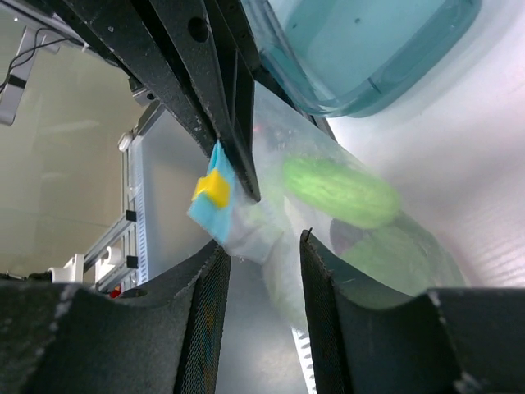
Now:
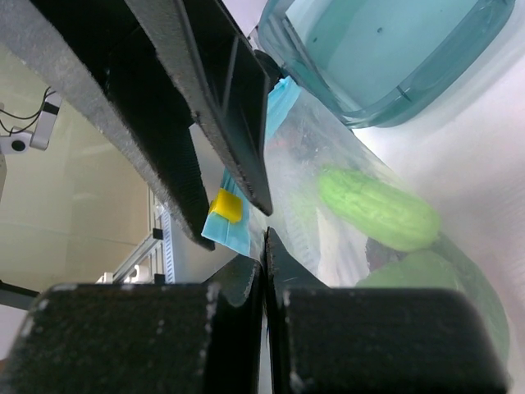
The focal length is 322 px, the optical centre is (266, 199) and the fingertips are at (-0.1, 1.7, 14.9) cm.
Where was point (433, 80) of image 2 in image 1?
[402, 74]
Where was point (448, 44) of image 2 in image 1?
[417, 40]
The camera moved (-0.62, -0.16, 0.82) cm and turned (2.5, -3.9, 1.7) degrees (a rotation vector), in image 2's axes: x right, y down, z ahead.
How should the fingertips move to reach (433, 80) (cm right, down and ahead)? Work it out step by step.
Same point in image 1: (402, 74)
Lens distortion: small
Without the rotation = (402, 74) rotated by (-2.5, 3.9, -1.7) degrees = (422, 82)
Shift in x = 422 - 433 = -11 px
Pixels from centre = 422 - 266 = 156 px
Depth = (focal length * move right - pixels from centre * move ahead) / shift = (322 * (-0.62) - 156 * 0.82) / (-11) = (-199.64 - 127.92) / (-11) = -327.56 / (-11) = 29.8 cm
Right of the camera ≈ 15.7 cm
Down from the camera ≈ -11.2 cm
From the fingertips = (right, down, depth) - fingertips = (15.7, -11.2, 29.8) - (-0.1, 1.7, 14.9) = (15.8, -12.9, 14.9) cm
Between the fingers? no
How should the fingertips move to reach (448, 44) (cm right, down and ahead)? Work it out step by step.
Same point in image 1: (417, 40)
Lens distortion: small
Without the rotation = (417, 40) rotated by (-2.5, 3.9, -1.7) degrees = (436, 47)
Shift in x = 436 - 448 = -12 px
Pixels from centre = 436 - 266 = 170 px
Depth = (focal length * move right - pixels from centre * move ahead) / shift = (322 * (-0.62) - 170 * 0.82) / (-12) = (-199.64 - 139.4) / (-12) = -339.04 / (-12) = 28.3 cm
Right of the camera ≈ 16.3 cm
Down from the camera ≈ -13.7 cm
From the fingertips = (right, down, depth) - fingertips = (16.3, -13.7, 28.3) - (-0.1, 1.7, 14.9) = (16.4, -15.4, 13.4) cm
Between the fingers? no
